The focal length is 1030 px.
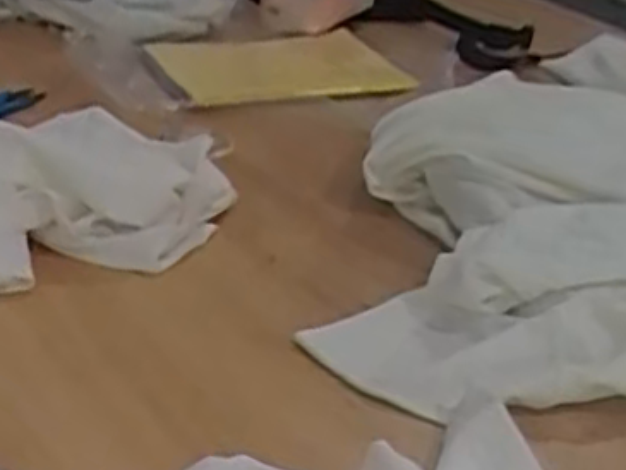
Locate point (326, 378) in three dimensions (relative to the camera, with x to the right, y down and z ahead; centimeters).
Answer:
(0.9, 9.1, 65.0)

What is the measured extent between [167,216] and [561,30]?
739 millimetres

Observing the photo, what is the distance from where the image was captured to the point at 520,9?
1.354m

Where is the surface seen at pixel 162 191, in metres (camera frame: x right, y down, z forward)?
(-0.111, -0.032, 0.756)

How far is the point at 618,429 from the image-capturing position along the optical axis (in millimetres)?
624

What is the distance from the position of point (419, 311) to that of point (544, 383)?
4.04 inches

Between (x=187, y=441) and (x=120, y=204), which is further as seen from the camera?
(x=120, y=204)

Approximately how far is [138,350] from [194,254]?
0.475ft

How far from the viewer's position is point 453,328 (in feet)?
2.228

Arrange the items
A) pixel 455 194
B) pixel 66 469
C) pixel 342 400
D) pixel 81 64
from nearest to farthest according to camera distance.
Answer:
pixel 66 469, pixel 342 400, pixel 455 194, pixel 81 64

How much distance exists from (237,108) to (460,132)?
0.276 meters

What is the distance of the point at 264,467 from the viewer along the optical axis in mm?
554

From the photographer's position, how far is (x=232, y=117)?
3.254 feet

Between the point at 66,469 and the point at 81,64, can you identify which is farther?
the point at 81,64

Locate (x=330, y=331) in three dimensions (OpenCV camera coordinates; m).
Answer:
(0.011, 0.063, 0.666)

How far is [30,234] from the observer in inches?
28.99

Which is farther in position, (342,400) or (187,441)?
(342,400)

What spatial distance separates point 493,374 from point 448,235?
18.4 cm

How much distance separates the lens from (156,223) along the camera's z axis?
0.759m

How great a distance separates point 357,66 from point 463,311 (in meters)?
0.600

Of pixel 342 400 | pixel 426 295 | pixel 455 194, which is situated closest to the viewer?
pixel 342 400

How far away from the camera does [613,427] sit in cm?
62.5

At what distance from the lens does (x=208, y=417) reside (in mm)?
596
